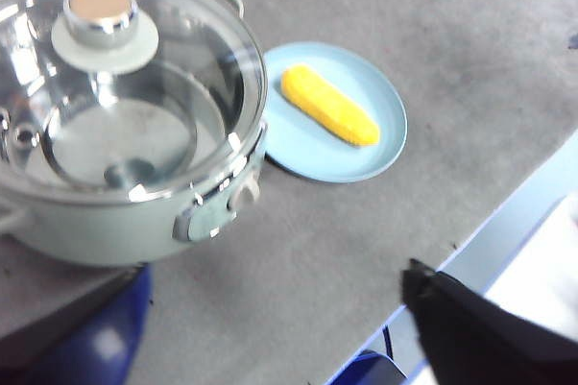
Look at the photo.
the steamer located at x=108, y=234 lateral offset from jaws (cm)	12.2 to the left
the steamer located at x=108, y=234 forward distance from tips along the gripper's pointing direction (cm)	16.8
